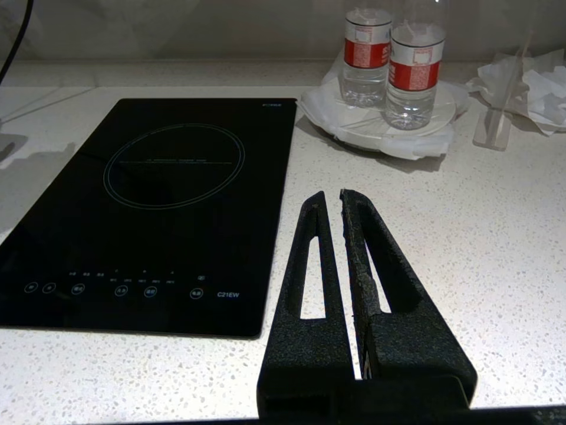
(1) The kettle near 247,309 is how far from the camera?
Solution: no kettle in this image
